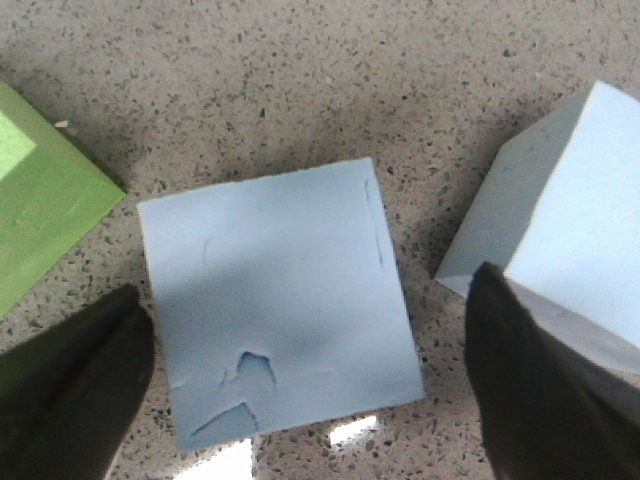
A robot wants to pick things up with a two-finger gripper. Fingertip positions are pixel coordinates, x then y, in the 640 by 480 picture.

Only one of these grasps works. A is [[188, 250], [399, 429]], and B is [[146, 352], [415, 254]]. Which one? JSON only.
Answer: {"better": "B", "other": "finger_hits_object"}

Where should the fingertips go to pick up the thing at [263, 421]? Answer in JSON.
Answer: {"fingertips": [[145, 326], [414, 269]]}

